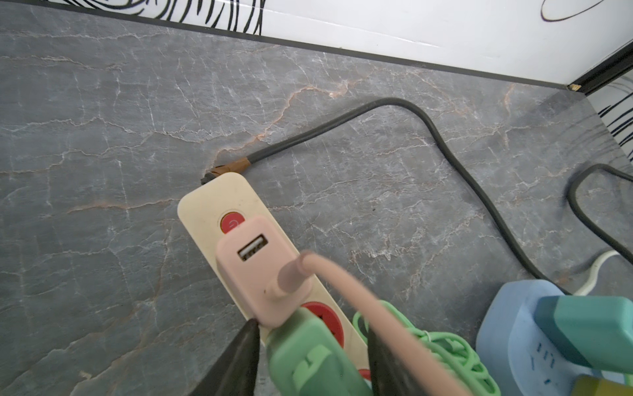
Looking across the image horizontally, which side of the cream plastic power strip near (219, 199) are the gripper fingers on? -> right
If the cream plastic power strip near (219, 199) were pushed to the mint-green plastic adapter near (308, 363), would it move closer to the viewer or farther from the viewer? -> closer
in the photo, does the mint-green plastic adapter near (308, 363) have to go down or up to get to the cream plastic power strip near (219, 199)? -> up
